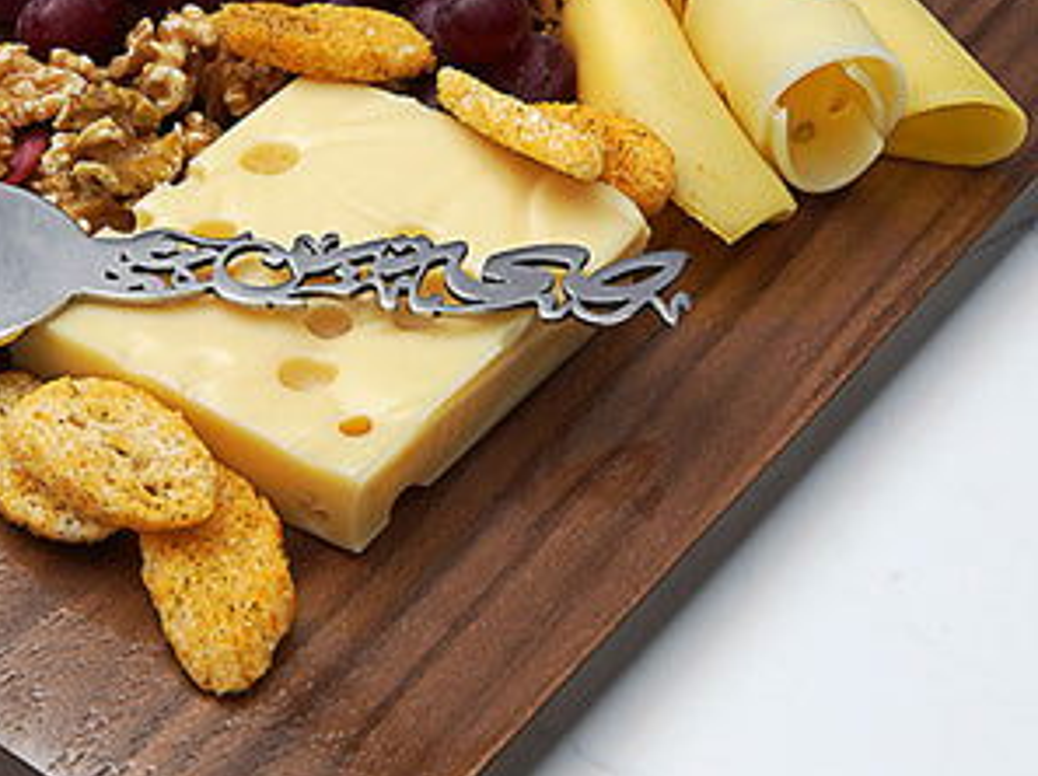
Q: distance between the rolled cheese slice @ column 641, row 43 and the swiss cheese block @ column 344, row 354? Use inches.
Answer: 4.9 inches
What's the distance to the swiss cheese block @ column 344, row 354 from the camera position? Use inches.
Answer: 27.4 inches
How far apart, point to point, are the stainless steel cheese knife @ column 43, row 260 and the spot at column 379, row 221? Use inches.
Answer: 2.8 inches
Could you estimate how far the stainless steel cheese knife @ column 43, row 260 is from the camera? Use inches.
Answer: 28.1 inches
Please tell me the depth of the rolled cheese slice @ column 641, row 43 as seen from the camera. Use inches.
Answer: 30.7 inches
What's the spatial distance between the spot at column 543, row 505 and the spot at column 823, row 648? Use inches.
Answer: 2.5 inches
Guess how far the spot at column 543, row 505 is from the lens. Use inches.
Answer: 27.3 inches
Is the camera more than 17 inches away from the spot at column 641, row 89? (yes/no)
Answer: yes
